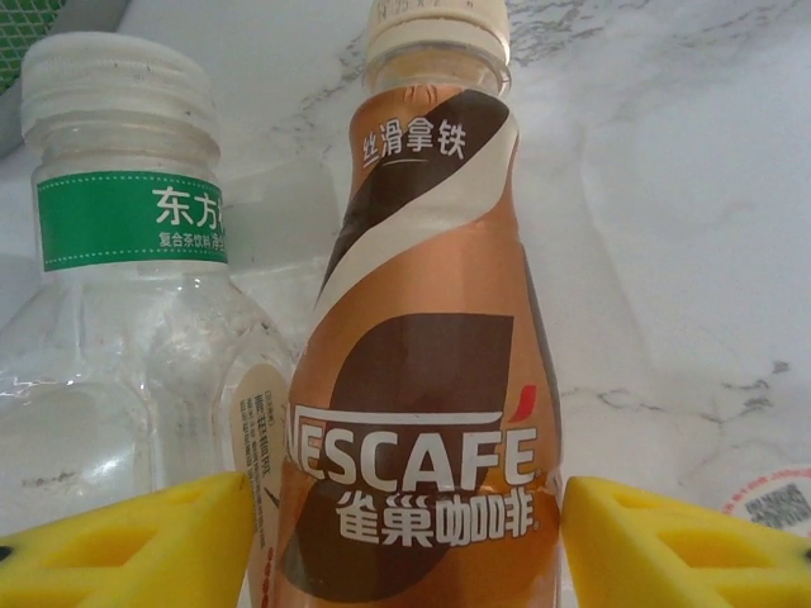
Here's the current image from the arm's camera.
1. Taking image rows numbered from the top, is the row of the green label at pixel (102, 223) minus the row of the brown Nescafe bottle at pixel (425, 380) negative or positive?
negative
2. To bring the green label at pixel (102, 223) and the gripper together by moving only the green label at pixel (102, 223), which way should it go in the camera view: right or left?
right
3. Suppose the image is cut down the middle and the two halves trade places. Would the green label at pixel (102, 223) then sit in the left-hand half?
no
